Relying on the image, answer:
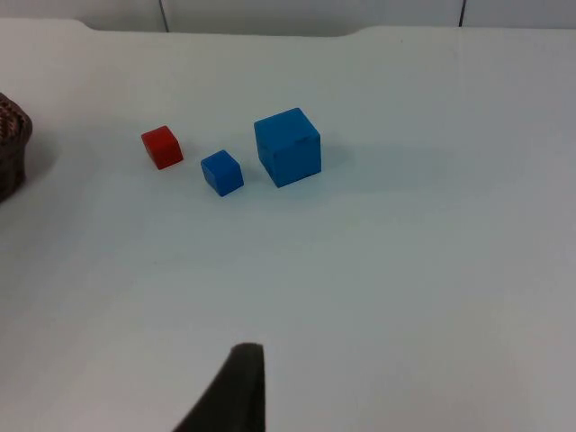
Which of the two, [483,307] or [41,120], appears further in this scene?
[41,120]

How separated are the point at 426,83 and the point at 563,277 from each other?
11.32 inches

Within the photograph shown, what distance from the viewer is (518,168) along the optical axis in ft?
1.77

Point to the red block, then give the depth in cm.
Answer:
(163, 147), 55.8 cm

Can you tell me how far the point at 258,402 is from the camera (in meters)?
0.10

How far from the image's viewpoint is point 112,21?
784mm

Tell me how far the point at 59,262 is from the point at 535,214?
1.424 ft

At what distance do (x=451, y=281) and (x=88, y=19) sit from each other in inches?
24.96

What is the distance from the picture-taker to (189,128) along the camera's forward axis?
2.023 ft

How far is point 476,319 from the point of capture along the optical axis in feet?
1.43

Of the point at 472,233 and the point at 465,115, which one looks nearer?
the point at 472,233

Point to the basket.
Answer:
(11, 145)

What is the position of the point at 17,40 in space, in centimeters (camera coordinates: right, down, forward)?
(-37.1, -26.3, 76.2)

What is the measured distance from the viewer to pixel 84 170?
581 millimetres

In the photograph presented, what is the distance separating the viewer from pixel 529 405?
1.273ft

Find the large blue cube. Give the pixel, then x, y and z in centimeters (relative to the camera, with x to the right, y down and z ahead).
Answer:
(288, 147), at (0.1, -7.9, 51.3)

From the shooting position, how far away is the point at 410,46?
69.1 cm

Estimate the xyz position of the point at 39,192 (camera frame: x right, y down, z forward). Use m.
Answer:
(-0.253, -0.040, 0.564)

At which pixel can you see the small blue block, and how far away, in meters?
[222,172], 0.527 meters

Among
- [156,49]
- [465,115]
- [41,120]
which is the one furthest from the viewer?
[156,49]

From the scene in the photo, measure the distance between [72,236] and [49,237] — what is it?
0.073 ft
